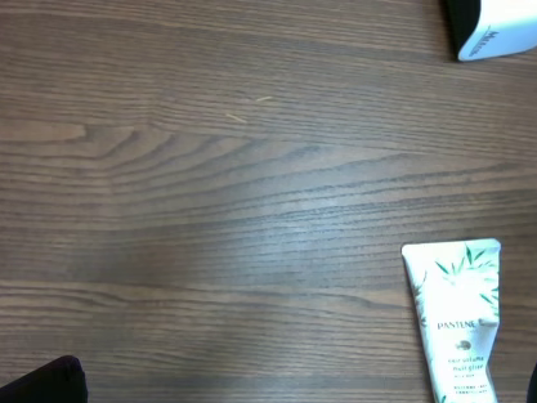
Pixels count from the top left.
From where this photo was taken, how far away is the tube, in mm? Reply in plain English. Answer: Looks like 361 millimetres.
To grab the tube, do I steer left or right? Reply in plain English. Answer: Right, as far as I can tell.
